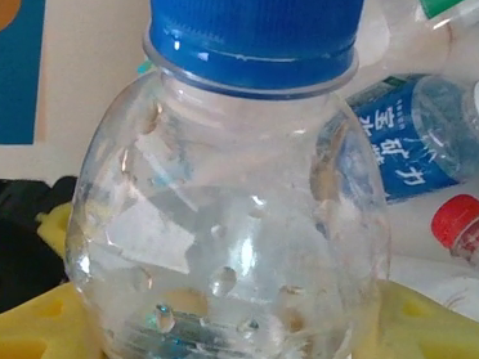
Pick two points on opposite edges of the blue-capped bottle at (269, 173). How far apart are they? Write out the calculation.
Real size ≈ 5.0 cm
Opposite edges: (80, 173), (379, 173)
Size in pixels = 379 − 80 = 299 px
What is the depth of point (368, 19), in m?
0.285
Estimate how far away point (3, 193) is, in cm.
19.8
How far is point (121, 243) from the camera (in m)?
0.073
